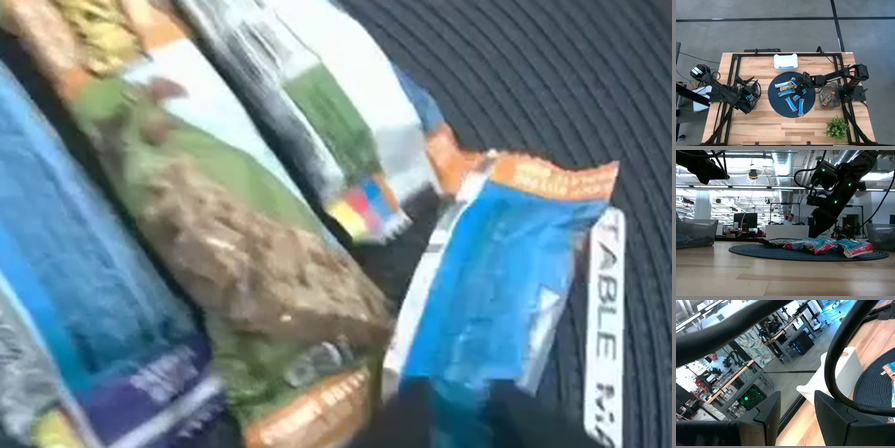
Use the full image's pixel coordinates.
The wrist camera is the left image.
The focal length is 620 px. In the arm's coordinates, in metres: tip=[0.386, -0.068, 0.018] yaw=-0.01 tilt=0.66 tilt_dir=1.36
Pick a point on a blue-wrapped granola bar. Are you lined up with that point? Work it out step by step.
Blue-wrapped granola bar: pixel (492, 301)
Spot straight below the gripper: (459, 402)
Error right in the picture ≈ 0.006 m
Error up in the picture ≈ 0.018 m
Picture right, in the arm's axes = (cos(yaw), sin(yaw)) = (cos(-0.01), sin(-0.01)) = (1.000, -0.010)
Picture up, in the arm's axes = (-sin(yaw), cos(yaw)) = (0.010, 1.000)
Move = error right × picture right + error up × picture up = 0.006 × (1.000, -0.010) + 0.018 × (0.010, 1.000) = (0.006, 0.018) m
Goal = tip + move = (0.386, -0.068) + (0.006, 0.018) = (0.392, -0.050) m
Distance to move = √(0.006² + 0.018²) = 0.019 m
Lined up (within 0.02 m)? 0.019 < 0.02, so yes
